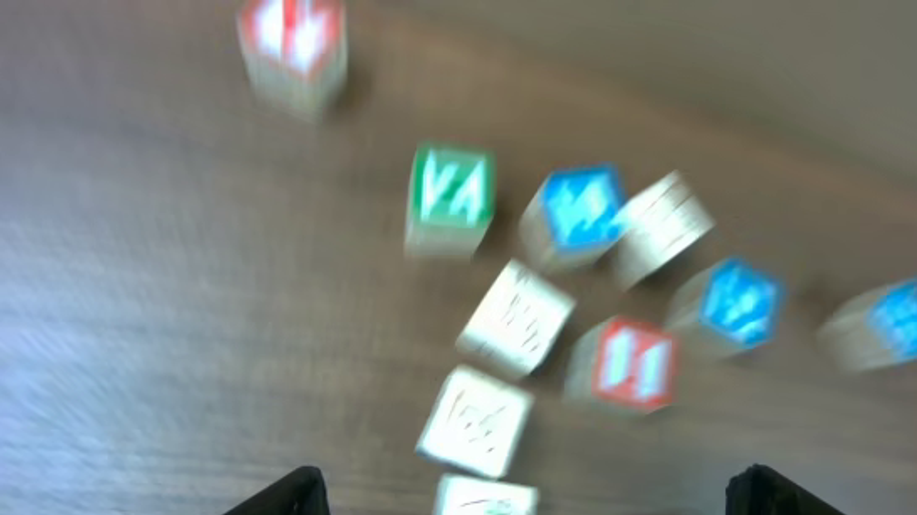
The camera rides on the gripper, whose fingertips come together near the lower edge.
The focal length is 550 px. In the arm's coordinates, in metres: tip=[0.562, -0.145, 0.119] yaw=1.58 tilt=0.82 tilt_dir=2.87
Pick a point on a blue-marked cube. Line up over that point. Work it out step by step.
Blue-marked cube: at (568, 225)
Where the gripper would land: (453, 488)
Gap right in the picture ≈ 0.040 m
Gap up in the picture ≈ 0.102 m
Picture right, in the arm's axes = (cos(yaw), sin(yaw)) = (cos(1.58), sin(1.58)) = (-0.009, 1.000)
Picture up, in the arm's axes = (-sin(yaw), cos(yaw)) = (-1.000, -0.009)
Move = gap right * picture right + gap up * picture up = 0.040 * (-0.009, 1.000) + 0.102 * (-1.000, -0.009) = (-0.102, 0.039) m
New position = tip + move = (0.562, -0.145) + (-0.102, 0.039) = (0.460, -0.106) m
Length of the move = sqrt((-0.102)^2 + 0.039^2) = 0.109 m
Lined up before moving (within 0.02 m)? 0.109 >= 0.02, so no
